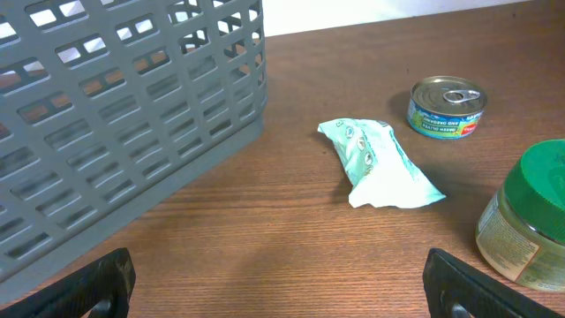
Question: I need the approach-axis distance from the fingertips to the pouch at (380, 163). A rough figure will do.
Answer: 15 cm

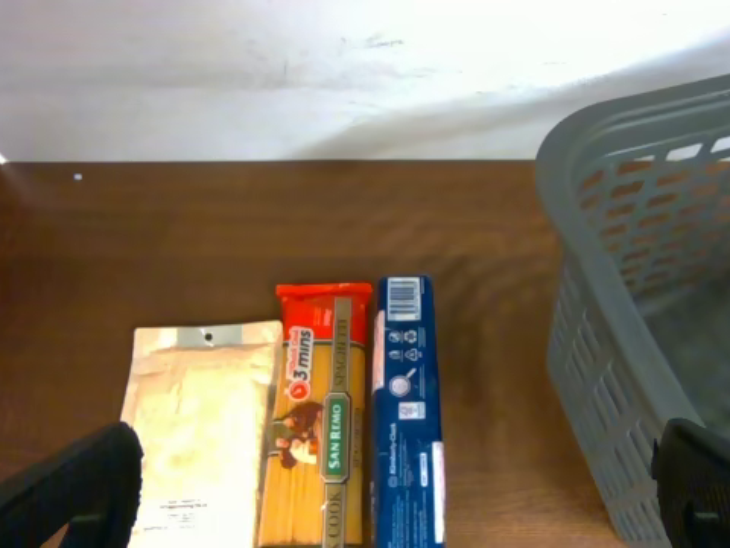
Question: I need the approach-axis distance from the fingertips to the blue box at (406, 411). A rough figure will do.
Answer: 25 cm

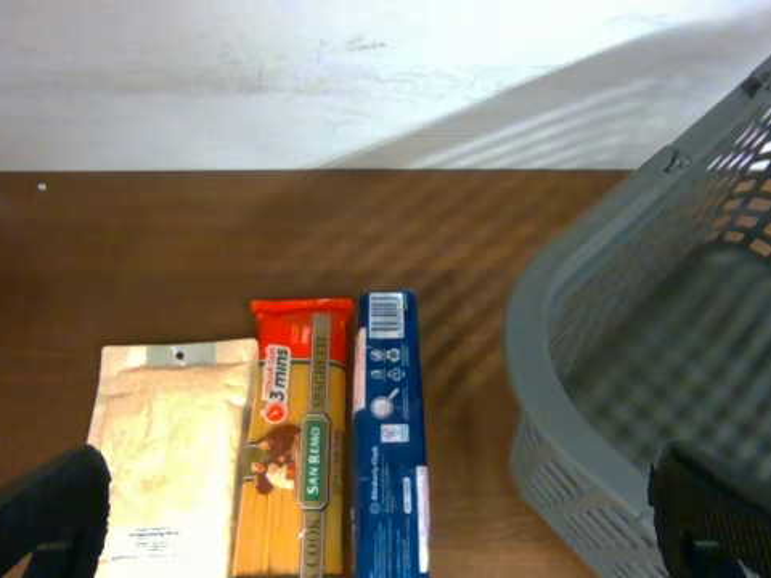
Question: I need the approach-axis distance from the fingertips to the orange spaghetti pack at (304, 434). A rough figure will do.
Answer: 28 cm

